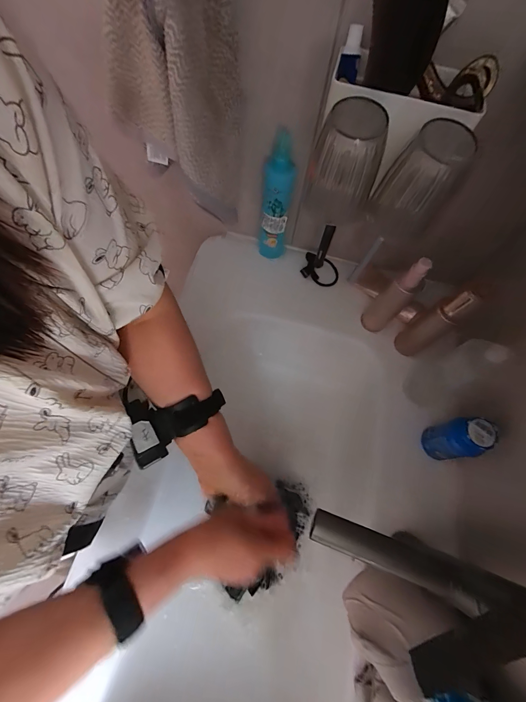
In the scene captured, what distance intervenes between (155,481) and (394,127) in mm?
507

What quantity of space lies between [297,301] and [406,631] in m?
0.448

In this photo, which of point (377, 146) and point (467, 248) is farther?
point (467, 248)

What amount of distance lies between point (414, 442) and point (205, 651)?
42.5 cm

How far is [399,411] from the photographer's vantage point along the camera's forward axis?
1.569 feet

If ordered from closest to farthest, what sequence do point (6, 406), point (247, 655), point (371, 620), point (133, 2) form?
1. point (6, 406)
2. point (133, 2)
3. point (371, 620)
4. point (247, 655)

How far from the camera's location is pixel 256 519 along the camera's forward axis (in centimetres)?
33.0

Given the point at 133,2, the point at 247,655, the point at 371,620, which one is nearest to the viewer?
the point at 133,2

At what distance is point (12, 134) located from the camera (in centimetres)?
13.1

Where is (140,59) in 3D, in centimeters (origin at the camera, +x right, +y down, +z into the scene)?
(-12.2, -29.0, 29.9)

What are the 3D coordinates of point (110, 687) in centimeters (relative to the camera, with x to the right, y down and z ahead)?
(-19.2, 42.2, 37.7)

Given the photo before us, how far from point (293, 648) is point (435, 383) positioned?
1.470ft

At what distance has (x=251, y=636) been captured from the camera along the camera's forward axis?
1.468 feet

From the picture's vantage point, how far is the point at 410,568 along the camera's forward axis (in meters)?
0.284

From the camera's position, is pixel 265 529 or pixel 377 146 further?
pixel 265 529

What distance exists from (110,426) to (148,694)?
15.19 inches

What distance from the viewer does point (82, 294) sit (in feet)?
0.676

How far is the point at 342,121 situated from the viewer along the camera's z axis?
0.256 metres

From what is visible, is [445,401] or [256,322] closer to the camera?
[445,401]

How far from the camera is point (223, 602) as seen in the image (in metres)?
0.467

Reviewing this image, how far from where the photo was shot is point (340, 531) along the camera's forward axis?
0.299 m

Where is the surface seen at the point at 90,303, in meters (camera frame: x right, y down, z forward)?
(-0.124, -0.034, 0.216)

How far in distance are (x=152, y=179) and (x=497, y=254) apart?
1.661 ft
